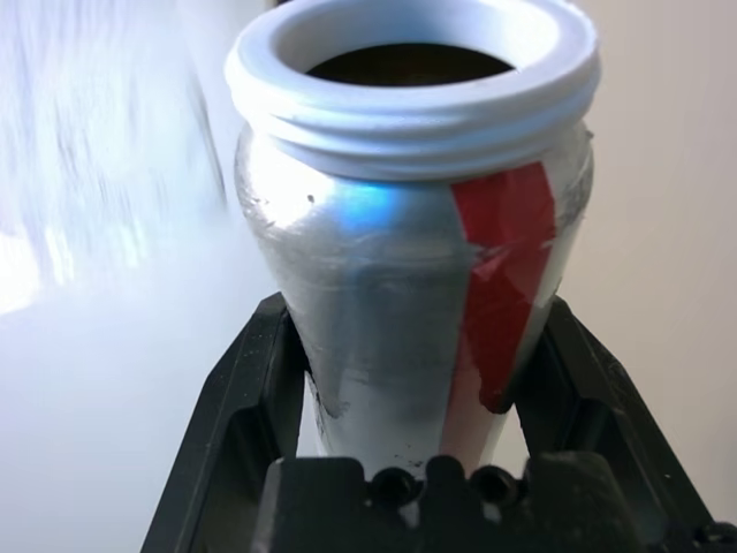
For pixel (220, 381) and pixel (329, 475), how much farther from the camera is the first? Roughly is fine.
Answer:
21 mm
Guess how far pixel (578, 439) is from the lens. Roughly is fine.
Answer:
79 mm
Is pixel (439, 186) in excess of 130 mm from the lens? (yes/no)
Answer:
no
What depth would a depth sensor at the camera report for pixel (390, 50)? Roughly is fine.
Answer:
76 mm
what depth is pixel (230, 491) at
Roughly is fine.
Answer:
73 mm
What's the z-distance of pixel (427, 55) from the camera? Roughly is fine.
Answer:
76 mm
